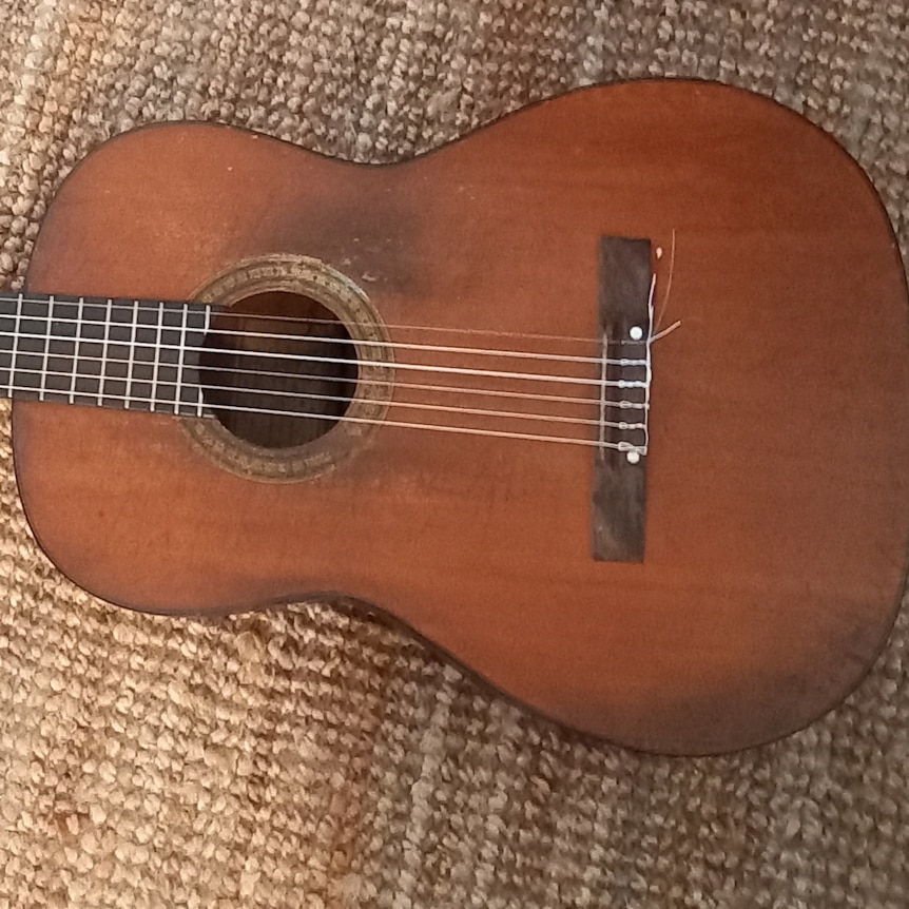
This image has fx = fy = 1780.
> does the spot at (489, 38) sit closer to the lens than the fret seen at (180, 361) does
No.
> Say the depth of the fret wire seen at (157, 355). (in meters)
It's roughly 0.967 meters from the lens.
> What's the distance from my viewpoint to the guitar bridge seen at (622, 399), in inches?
Approximately 37.1 inches.
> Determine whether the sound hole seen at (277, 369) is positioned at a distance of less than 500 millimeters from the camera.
No.
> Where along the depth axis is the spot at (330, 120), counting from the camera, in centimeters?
Roughly 111.3 centimeters.
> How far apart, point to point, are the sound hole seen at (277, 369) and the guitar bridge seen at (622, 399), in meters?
About 0.204 meters.
